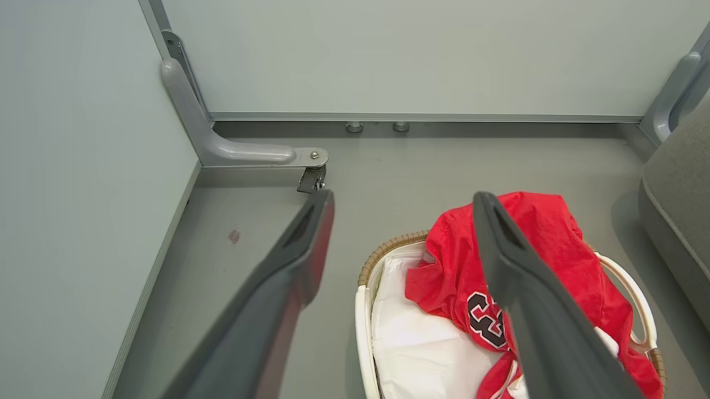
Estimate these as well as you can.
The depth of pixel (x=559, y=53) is 59.2 cm.
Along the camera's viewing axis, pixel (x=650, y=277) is 53.0 cm out.
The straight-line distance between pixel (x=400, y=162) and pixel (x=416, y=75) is 17.7 cm.
